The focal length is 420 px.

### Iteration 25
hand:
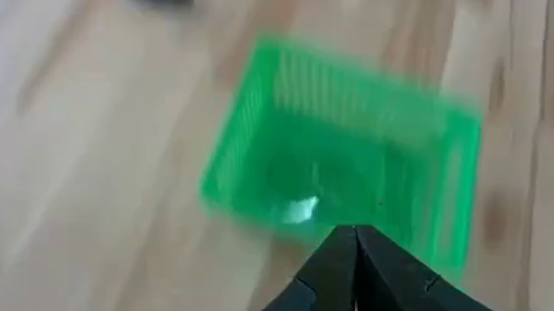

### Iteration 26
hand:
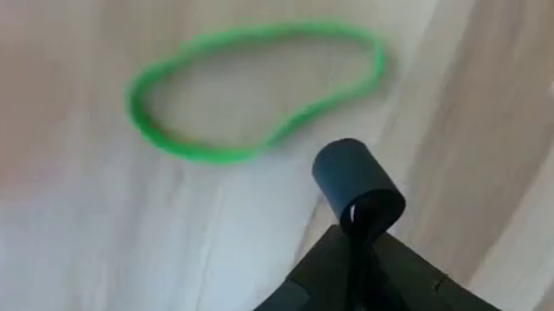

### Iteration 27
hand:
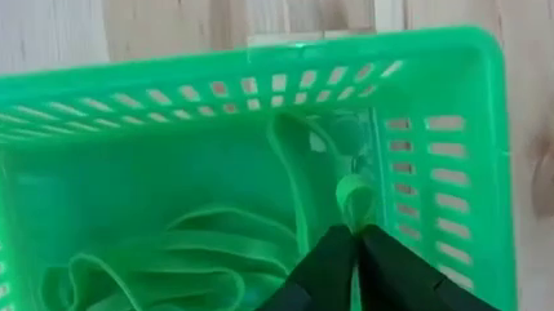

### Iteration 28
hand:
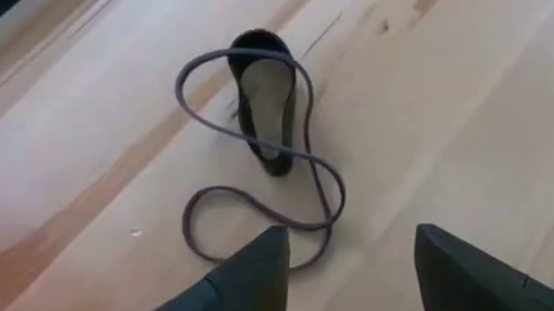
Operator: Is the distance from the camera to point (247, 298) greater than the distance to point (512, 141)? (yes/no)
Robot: No
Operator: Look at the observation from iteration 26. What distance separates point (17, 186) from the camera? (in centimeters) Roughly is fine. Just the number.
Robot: 15
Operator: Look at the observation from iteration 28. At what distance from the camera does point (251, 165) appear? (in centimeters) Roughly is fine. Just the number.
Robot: 17
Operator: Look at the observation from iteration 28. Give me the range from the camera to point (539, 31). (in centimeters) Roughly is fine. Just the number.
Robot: 18
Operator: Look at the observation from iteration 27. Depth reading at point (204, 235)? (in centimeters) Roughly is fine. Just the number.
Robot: 14
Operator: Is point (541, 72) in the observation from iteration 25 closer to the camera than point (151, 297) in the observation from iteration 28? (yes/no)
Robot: No
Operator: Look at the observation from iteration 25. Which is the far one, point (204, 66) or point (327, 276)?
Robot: point (204, 66)
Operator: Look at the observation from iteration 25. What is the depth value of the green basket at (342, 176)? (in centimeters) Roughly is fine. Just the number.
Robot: 29
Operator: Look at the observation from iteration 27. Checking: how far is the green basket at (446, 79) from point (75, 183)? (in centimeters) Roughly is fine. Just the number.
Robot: 12
